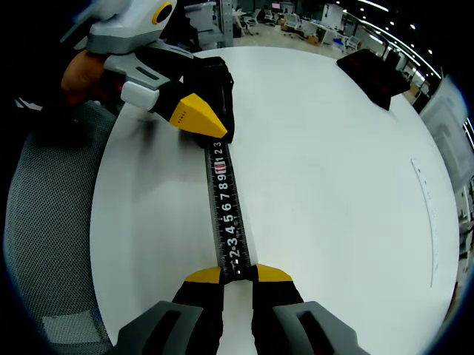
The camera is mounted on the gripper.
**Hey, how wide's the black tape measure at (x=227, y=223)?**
0.9 in

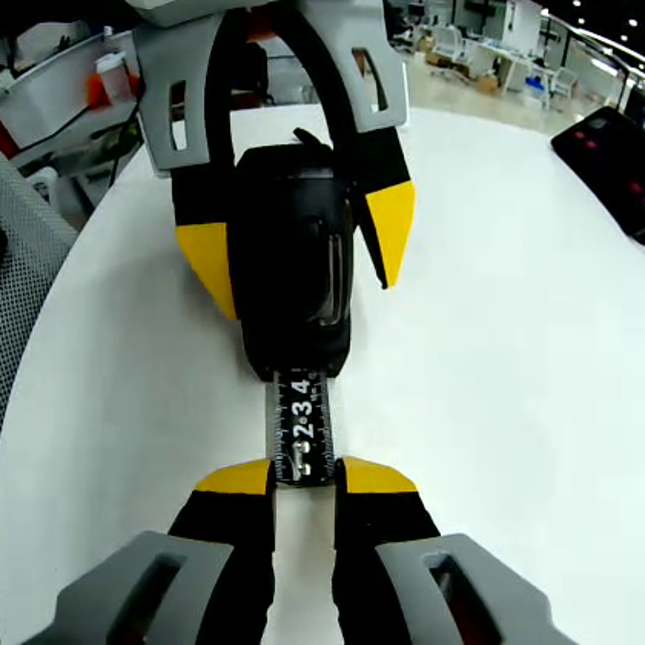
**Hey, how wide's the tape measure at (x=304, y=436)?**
0.9 in

